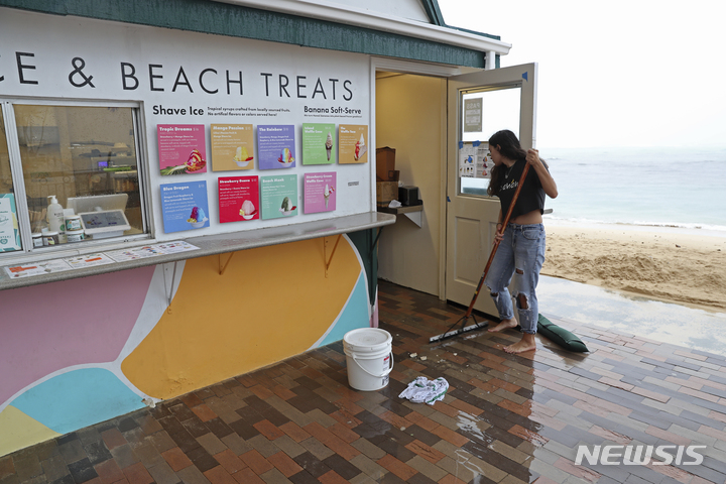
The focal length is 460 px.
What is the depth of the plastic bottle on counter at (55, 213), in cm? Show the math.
Endpoints: (54, 195), (56, 231)
Real size ≈ 22.9 cm
Size in pixels = √((56 - 54)² + (231 - 195)²) = 36 px
Depth = focal length · real size / size in pixels = 460 · 22.9 / 36 = 292.6 cm
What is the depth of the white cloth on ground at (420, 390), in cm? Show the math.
Endpoints: (399, 394), (444, 396)
Real size ≈ 34.8 cm
Size in pixels = √((444 - 399)² + (396 - 394)²) = 45 px
Depth = focal length · real size / size in pixels = 460 · 34.8 / 45 = 355.7 cm
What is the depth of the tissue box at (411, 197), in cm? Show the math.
Endpoints: (398, 199), (421, 199)
Real size ≈ 28.8 cm
Size in pixels = 421 - 398 = 23 px
Depth = focal length · real size / size in pixels = 460 · 28.8 / 23 = 576.0 cm
